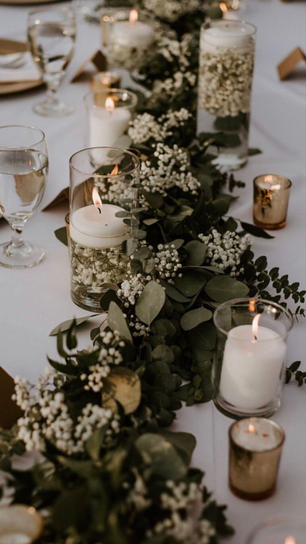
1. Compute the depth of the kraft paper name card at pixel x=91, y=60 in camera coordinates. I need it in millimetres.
Around 1799 mm.
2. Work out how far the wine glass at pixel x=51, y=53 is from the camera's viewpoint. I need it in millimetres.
Around 1649 mm.
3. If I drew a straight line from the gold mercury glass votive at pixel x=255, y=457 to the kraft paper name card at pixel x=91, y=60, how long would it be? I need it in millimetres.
Around 1036 mm.
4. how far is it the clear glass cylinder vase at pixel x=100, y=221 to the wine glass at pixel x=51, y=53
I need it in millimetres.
Around 565 mm.
